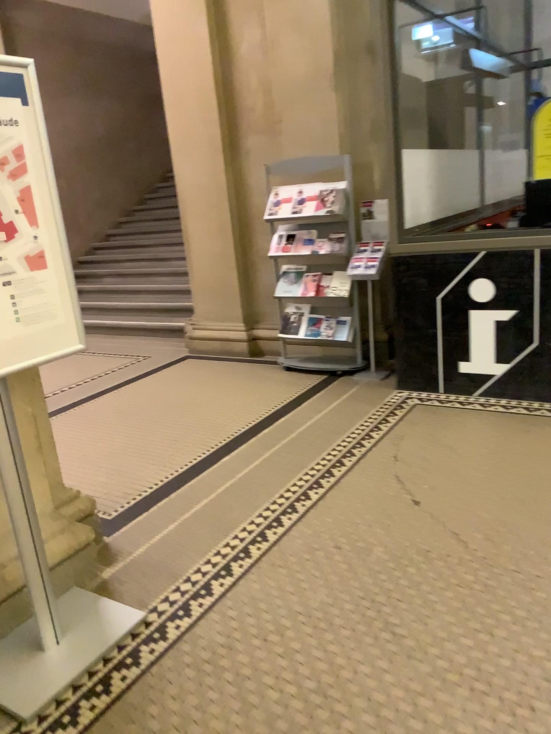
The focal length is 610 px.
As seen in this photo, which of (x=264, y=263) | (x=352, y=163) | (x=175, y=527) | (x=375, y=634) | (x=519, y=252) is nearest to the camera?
(x=375, y=634)

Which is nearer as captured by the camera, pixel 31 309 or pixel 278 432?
pixel 31 309

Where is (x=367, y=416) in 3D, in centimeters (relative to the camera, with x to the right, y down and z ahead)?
(58, 35, 376)

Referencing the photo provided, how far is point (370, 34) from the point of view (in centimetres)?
402

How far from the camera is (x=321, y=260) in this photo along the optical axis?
449 cm

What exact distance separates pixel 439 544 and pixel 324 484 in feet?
2.35

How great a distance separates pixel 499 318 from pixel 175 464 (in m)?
2.09

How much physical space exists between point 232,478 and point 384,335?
6.32 feet

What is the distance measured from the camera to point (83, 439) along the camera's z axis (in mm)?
3834

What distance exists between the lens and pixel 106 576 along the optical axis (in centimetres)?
237

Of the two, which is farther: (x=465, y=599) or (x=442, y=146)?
(x=442, y=146)

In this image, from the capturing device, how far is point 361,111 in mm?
4492

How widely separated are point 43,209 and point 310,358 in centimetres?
324

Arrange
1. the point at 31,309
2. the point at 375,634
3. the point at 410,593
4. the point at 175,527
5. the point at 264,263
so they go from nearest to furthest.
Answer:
1. the point at 31,309
2. the point at 375,634
3. the point at 410,593
4. the point at 175,527
5. the point at 264,263

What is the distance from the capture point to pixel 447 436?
11.0ft

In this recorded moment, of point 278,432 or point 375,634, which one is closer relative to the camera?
point 375,634

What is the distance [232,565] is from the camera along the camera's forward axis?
7.76 ft

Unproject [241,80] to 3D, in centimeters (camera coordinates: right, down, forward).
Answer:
(-27, -228, 497)

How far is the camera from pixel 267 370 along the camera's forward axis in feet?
16.2

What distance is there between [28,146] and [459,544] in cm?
204

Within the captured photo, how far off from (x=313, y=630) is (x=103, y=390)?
3300mm

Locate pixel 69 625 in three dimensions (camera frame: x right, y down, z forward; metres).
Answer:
(-0.69, 0.90, 2.05)

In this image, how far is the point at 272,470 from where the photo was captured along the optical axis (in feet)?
10.3
